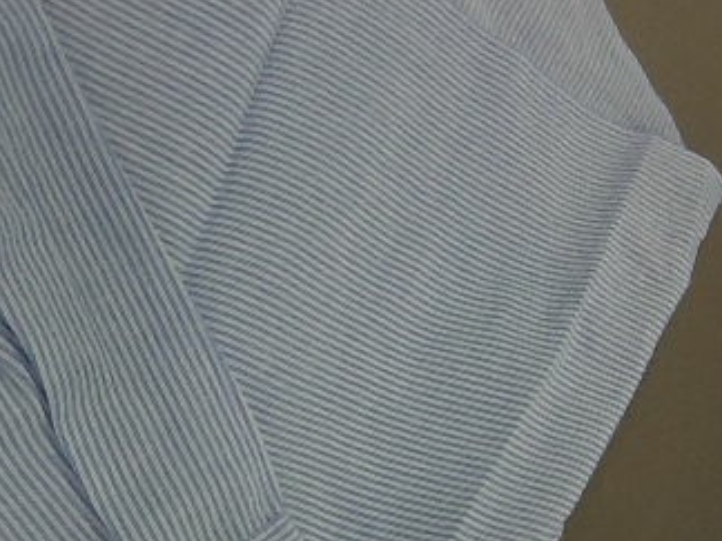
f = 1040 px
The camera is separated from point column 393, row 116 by 319mm.
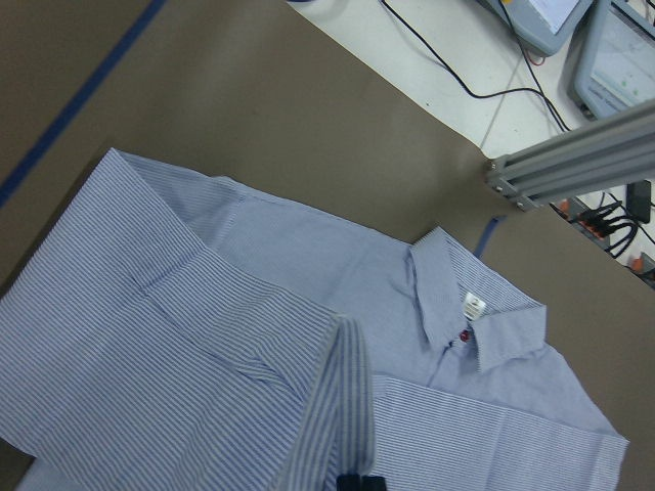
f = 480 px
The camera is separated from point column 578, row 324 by 560mm.
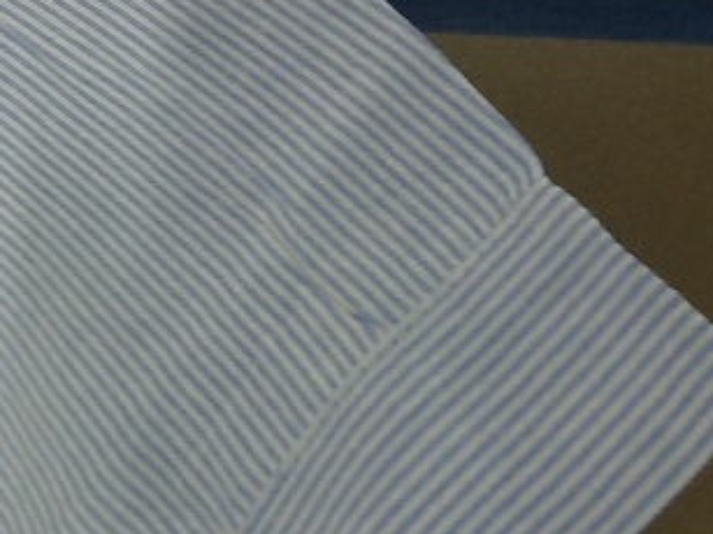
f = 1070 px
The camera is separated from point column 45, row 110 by 211mm.
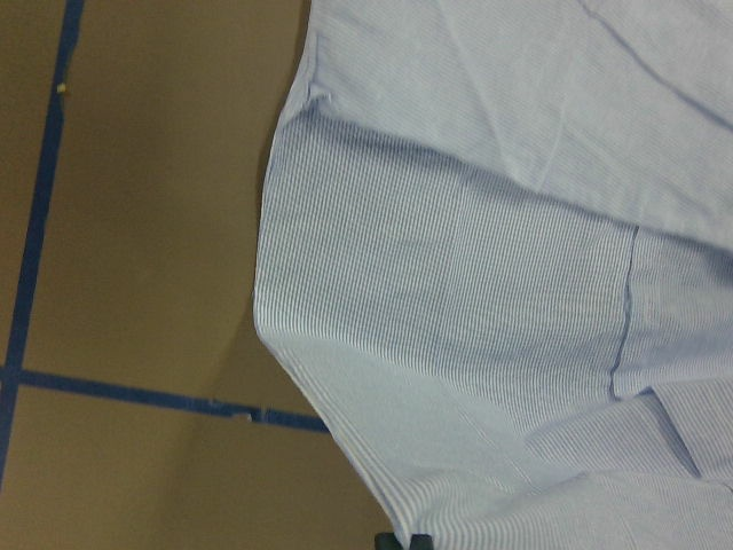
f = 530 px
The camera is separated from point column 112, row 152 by 323mm.
